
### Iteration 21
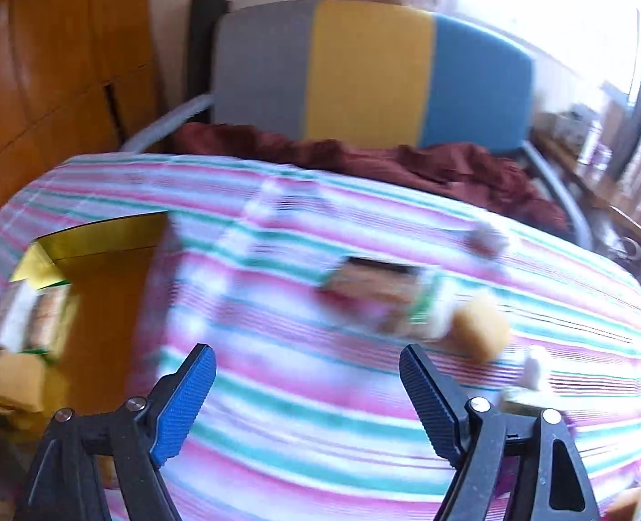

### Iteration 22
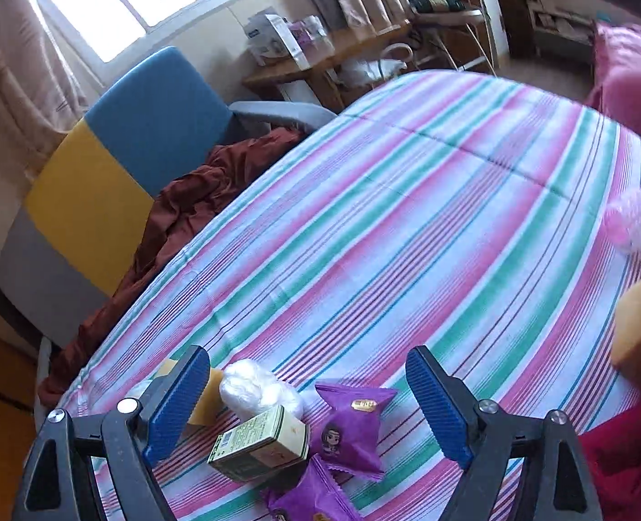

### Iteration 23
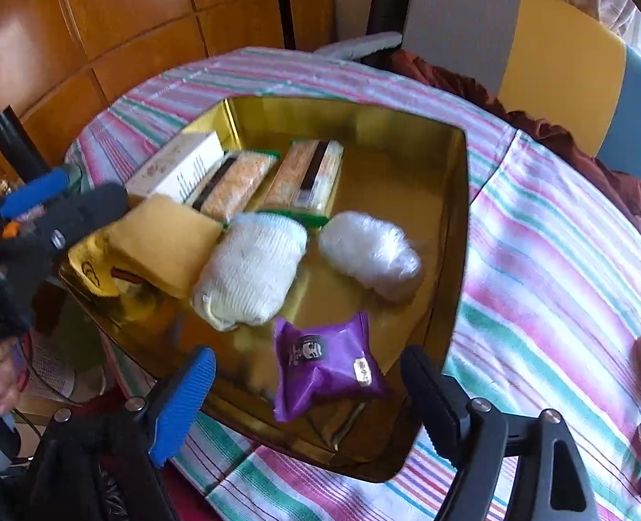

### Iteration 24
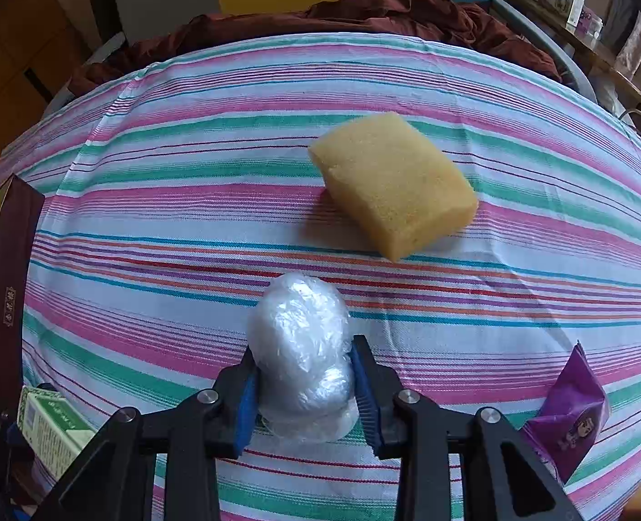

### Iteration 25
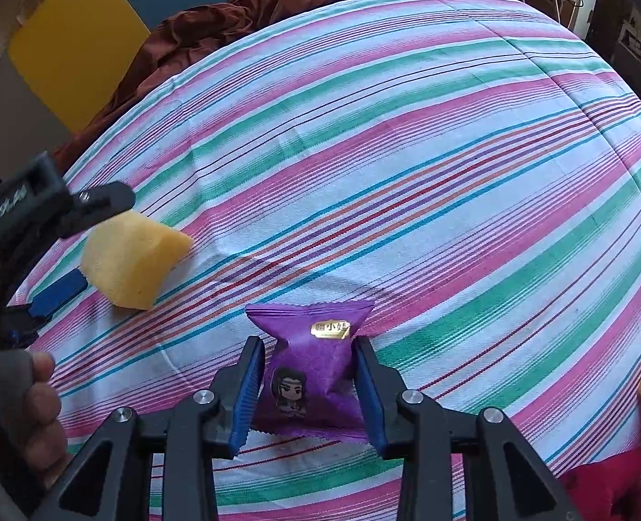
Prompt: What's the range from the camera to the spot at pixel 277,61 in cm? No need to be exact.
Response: 21 cm

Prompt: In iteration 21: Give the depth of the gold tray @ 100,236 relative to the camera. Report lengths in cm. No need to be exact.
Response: 28 cm

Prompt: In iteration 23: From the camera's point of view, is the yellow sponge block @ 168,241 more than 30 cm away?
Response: No

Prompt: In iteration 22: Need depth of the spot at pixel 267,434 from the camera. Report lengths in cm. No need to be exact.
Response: 14 cm

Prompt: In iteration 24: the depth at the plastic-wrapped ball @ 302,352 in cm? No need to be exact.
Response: 9 cm

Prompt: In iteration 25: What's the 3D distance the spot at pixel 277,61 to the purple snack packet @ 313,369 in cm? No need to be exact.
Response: 26 cm

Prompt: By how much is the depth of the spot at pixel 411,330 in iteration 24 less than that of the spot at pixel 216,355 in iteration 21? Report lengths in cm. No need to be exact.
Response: 11 cm

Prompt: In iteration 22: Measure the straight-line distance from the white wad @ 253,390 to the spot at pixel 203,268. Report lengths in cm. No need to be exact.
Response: 21 cm

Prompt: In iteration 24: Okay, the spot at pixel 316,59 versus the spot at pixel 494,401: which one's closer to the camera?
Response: The spot at pixel 494,401

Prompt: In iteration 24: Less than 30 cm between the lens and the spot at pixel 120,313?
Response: Yes

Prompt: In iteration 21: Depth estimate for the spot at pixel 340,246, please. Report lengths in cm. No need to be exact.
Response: 33 cm

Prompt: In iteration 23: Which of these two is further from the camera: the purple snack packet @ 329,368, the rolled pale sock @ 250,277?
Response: The rolled pale sock

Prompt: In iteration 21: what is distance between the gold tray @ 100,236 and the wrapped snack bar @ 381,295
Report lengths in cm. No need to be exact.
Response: 35 cm

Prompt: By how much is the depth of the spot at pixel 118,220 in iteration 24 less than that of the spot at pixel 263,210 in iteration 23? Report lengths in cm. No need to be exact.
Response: 6 cm

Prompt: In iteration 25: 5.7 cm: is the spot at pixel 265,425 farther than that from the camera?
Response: Yes

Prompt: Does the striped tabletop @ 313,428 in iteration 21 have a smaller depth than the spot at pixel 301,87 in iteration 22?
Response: Yes

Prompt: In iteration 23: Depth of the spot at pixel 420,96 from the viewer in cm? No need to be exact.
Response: 36 cm

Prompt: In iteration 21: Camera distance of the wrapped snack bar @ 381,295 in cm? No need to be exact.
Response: 24 cm

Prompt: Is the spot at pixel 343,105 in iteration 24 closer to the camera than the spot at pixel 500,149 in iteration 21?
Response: Yes

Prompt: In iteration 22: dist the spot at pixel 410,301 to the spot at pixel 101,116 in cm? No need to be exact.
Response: 97 cm

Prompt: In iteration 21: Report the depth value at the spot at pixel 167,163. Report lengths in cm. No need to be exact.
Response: 46 cm

